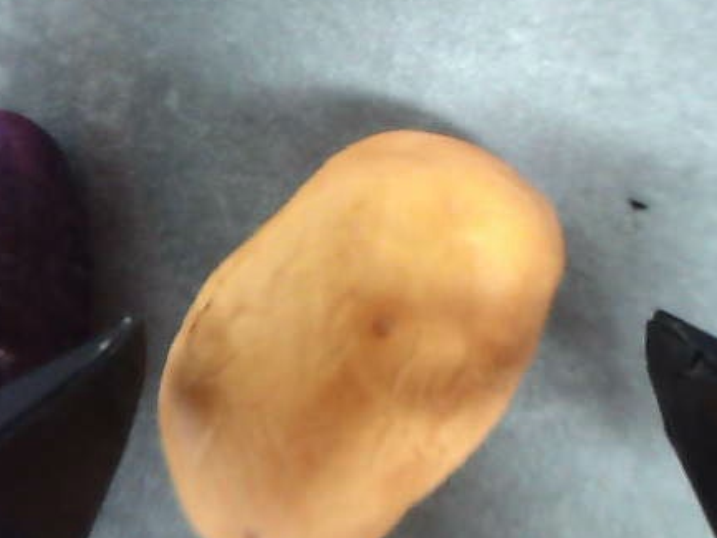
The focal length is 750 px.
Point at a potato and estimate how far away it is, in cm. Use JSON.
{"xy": [361, 345], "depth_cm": 12.4}
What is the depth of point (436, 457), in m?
0.13
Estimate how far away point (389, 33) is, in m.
0.18
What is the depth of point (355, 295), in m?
0.12
